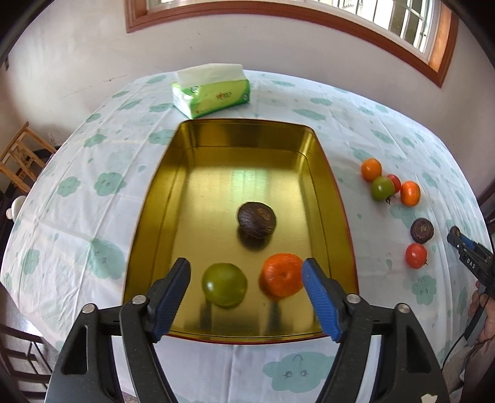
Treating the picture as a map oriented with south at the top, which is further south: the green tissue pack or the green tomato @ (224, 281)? The green tissue pack
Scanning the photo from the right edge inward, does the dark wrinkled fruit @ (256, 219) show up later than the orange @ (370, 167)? Yes
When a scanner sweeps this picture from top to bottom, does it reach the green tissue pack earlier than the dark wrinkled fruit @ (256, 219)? Yes
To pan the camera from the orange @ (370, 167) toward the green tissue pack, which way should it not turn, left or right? Right
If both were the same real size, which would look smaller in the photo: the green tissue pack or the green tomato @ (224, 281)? The green tissue pack
